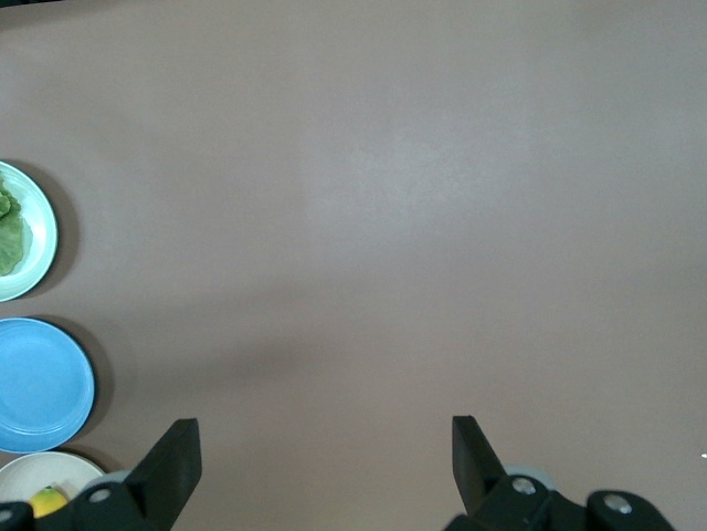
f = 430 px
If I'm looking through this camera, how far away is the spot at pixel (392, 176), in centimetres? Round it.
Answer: 62 cm
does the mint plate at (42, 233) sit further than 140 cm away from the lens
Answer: nope
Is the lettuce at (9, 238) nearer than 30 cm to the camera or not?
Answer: nope
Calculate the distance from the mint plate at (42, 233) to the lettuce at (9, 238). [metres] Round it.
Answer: 0.04 m
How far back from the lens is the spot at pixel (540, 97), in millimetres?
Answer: 609 mm
